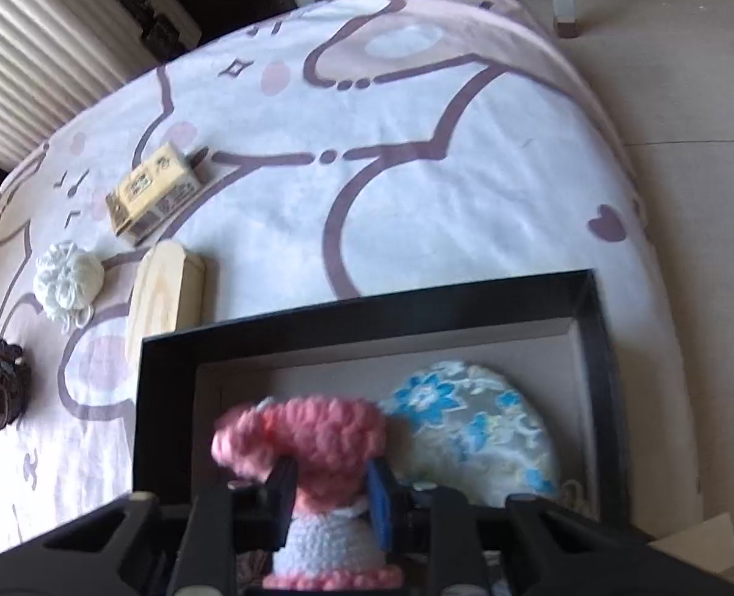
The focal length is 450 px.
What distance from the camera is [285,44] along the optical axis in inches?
14.76

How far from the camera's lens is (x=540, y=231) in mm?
237

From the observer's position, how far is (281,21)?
0.386 metres

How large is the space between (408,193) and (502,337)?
107mm

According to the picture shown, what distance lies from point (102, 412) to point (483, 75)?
0.364 metres

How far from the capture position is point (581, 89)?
0.991 feet

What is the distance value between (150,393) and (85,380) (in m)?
0.149

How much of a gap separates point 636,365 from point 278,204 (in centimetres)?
23.7

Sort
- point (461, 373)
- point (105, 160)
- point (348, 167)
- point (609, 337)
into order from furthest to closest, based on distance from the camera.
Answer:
point (105, 160)
point (348, 167)
point (461, 373)
point (609, 337)

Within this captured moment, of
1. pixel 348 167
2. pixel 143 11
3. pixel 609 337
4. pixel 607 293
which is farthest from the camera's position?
pixel 143 11

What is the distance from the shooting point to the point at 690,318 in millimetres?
344

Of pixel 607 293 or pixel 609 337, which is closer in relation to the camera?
pixel 609 337

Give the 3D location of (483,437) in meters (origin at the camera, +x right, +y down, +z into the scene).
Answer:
(0.044, 0.051, 0.162)

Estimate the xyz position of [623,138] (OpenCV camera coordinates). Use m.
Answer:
(0.289, -0.188, 0.434)

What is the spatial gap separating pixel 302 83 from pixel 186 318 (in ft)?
0.709

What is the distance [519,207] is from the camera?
0.245 m

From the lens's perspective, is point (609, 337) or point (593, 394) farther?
point (593, 394)

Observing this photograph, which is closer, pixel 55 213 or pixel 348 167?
pixel 348 167

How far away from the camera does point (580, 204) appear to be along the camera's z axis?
24.0cm

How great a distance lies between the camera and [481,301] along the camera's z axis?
0.177 meters

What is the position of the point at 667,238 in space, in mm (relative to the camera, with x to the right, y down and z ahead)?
(297, -68, 379)

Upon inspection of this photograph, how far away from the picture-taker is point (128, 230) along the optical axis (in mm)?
313

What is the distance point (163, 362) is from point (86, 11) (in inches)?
19.17
